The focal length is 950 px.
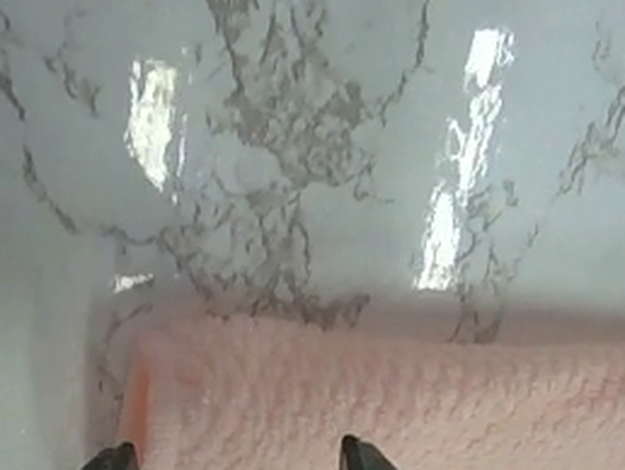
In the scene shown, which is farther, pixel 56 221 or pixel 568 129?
pixel 568 129

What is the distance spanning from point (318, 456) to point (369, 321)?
30mm

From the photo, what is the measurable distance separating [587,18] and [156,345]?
0.341 ft

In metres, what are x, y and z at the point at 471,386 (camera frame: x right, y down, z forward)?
(0.032, 0.031, 0.194)

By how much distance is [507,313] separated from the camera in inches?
8.36

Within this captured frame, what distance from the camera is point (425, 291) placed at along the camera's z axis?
20.1 cm

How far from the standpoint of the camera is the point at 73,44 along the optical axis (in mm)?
154

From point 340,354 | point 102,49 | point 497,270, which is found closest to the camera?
point 102,49

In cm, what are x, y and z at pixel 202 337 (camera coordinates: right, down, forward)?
(-2.1, 1.9, 17.7)

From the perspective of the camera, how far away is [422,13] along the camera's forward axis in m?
0.178

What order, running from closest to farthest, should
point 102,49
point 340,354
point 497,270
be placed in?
point 102,49 < point 340,354 < point 497,270

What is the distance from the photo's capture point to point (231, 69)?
16.6 cm

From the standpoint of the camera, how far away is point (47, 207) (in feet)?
0.528

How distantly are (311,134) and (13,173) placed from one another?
0.177ft

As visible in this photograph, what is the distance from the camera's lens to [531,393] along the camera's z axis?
0.201 metres

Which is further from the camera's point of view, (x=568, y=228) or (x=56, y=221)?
(x=568, y=228)

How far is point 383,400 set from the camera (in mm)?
187

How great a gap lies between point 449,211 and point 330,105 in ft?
0.120

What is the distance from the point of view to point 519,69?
190mm

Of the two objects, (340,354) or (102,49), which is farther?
(340,354)

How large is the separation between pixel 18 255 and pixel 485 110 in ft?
0.305

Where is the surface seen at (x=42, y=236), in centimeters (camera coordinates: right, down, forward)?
(-4.7, 0.0, 16.2)

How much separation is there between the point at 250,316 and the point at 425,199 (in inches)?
1.64
